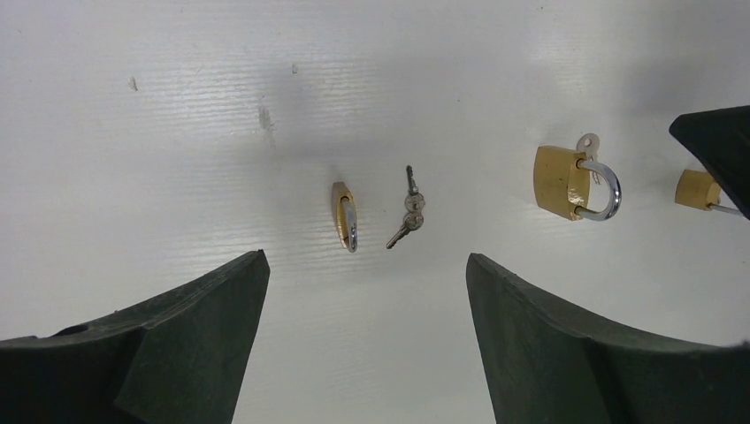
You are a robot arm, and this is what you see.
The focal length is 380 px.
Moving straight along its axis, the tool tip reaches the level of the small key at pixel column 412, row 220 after 9.2 cm.
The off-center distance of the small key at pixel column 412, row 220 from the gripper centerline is 2.7 cm right.
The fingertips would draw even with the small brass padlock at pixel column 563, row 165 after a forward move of 11.0 cm.
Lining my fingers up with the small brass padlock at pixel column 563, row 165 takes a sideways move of 12.8 cm right.
